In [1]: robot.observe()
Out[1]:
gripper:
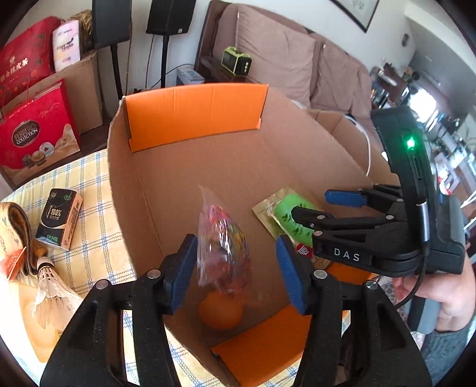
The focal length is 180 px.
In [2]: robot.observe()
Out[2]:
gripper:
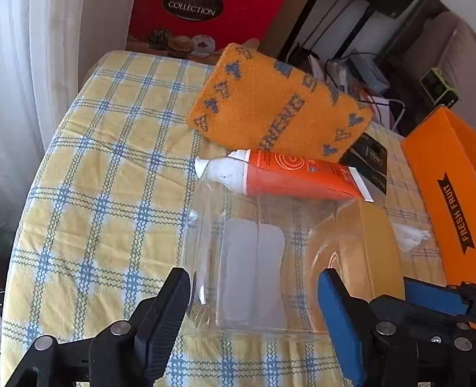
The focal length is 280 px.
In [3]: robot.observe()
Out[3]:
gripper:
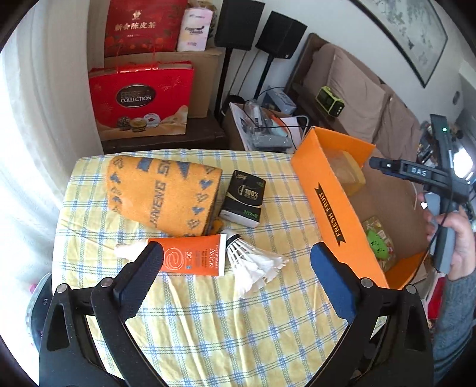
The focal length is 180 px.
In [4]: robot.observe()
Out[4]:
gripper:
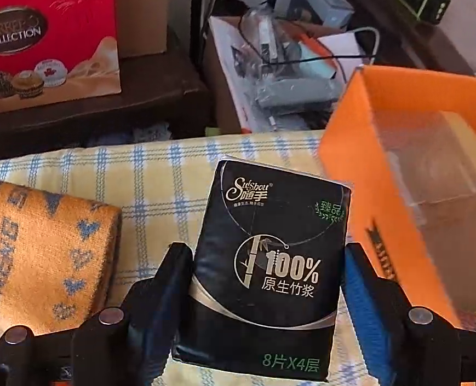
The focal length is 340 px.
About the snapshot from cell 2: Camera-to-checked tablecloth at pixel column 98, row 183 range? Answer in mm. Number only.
176
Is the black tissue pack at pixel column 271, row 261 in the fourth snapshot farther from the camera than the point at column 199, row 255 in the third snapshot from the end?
Nope.
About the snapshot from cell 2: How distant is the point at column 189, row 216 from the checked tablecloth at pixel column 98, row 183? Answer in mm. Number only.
68
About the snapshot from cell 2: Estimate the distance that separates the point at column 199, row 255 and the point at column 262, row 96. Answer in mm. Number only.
120
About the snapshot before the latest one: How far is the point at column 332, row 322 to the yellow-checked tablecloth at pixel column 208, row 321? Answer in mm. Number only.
178
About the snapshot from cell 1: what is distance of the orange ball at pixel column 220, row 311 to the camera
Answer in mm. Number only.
129
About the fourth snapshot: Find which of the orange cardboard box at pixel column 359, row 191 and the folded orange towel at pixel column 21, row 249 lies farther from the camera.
orange cardboard box
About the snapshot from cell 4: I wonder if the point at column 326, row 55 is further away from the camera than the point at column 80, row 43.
Yep.
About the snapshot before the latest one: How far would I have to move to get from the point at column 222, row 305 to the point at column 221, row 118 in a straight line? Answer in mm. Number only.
844
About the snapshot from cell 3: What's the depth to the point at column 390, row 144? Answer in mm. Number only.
1048
